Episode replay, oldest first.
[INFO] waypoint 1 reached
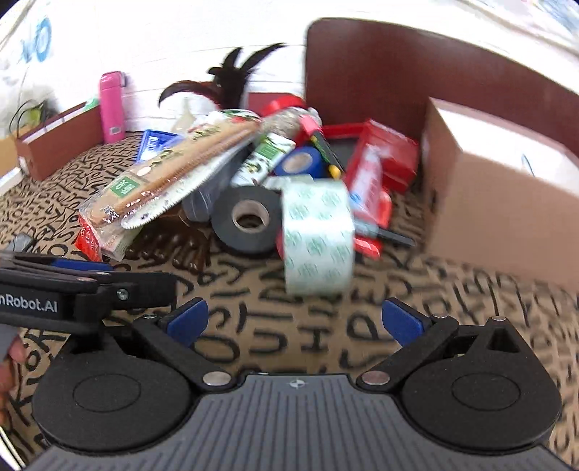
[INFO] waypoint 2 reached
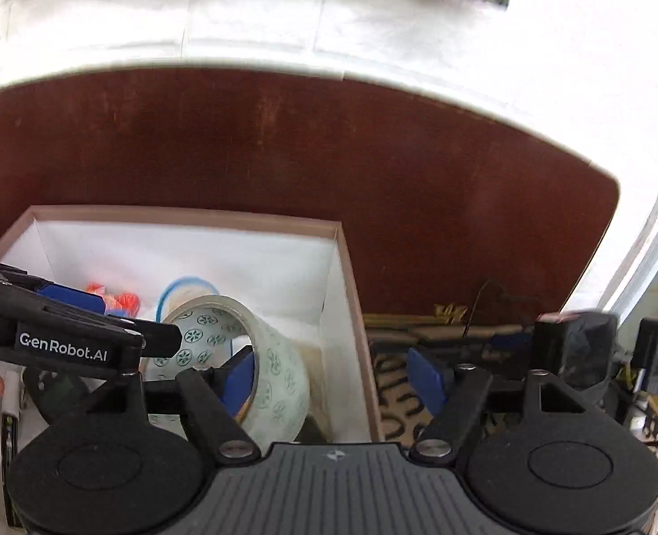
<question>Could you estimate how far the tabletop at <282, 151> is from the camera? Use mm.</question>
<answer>241</answer>
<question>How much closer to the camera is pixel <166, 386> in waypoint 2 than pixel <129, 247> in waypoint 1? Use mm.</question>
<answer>161</answer>
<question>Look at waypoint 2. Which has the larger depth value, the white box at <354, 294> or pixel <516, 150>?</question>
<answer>pixel <516, 150></answer>
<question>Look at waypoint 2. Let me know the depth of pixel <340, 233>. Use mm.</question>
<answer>264</answer>
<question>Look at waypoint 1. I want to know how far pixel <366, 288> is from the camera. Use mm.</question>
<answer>224</answer>
